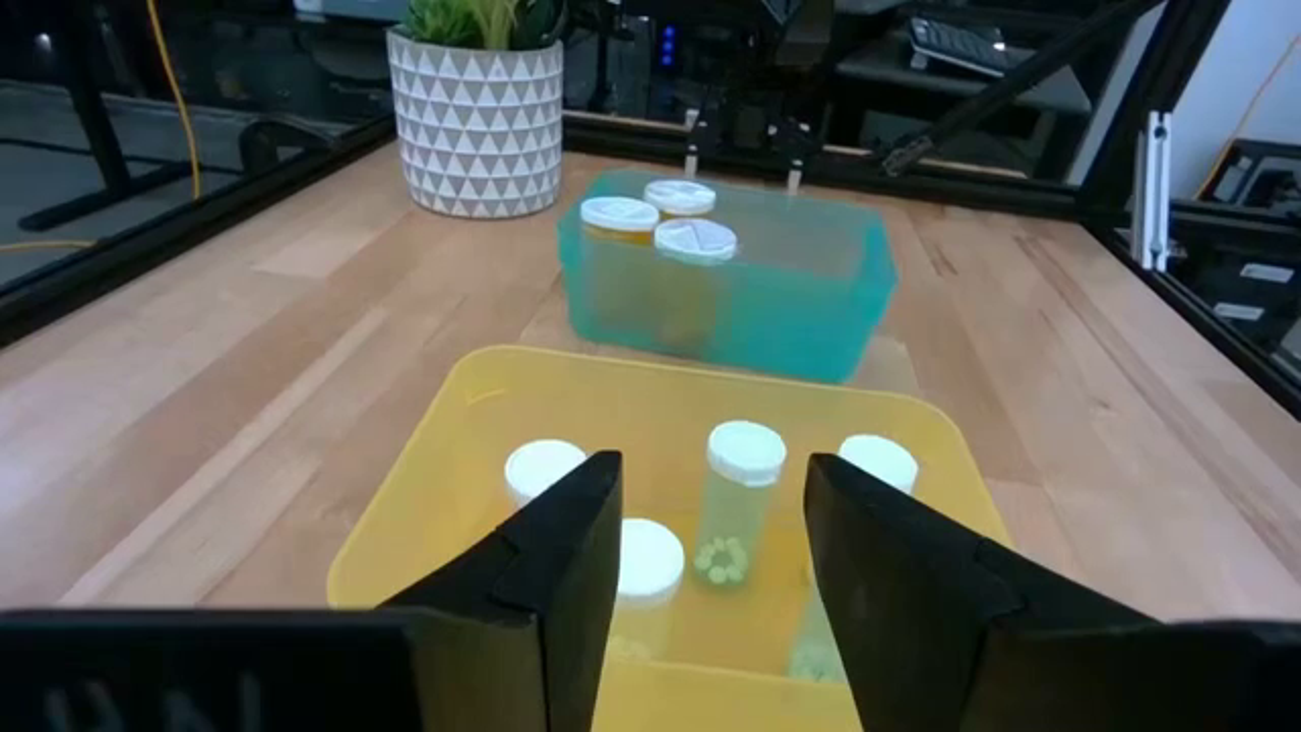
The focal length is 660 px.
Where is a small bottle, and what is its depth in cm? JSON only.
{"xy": [747, 448], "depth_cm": 22.6}
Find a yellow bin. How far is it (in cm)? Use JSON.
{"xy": [521, 395], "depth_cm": 26.3}
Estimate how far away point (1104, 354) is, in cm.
44.7
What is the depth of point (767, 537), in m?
0.279
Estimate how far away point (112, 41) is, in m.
3.039
